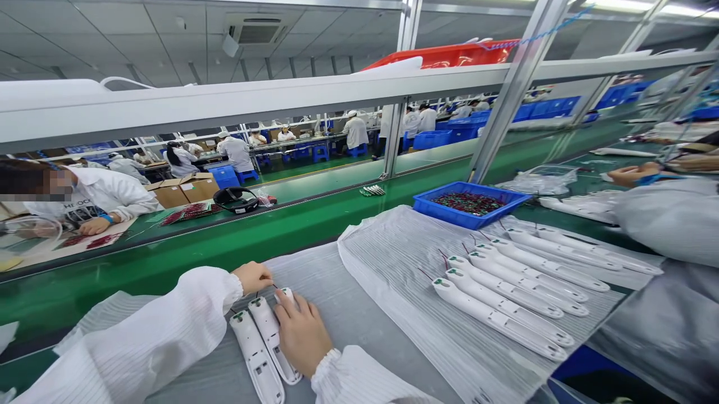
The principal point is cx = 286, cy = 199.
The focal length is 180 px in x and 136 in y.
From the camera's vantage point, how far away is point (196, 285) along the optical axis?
0.26m

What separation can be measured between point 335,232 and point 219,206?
0.59m

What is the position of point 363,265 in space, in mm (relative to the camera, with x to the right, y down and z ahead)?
(178, 203, 412)

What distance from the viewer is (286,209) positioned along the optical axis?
0.76 m

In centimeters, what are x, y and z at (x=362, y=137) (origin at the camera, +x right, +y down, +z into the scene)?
(173.0, -192.8, 409.9)

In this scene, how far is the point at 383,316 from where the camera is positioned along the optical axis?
305 millimetres

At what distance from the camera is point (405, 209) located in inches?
22.56

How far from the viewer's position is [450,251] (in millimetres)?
411

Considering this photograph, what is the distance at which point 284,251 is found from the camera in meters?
0.52

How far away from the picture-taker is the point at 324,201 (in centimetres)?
77.1

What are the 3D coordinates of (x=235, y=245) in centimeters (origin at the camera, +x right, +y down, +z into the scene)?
(-16.6, 19.6, 57.1)

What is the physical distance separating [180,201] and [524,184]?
88.76 inches

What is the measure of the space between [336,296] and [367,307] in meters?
0.06

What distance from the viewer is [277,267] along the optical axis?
43.6 cm

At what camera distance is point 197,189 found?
71.81 inches

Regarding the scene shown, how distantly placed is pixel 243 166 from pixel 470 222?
11.132 feet
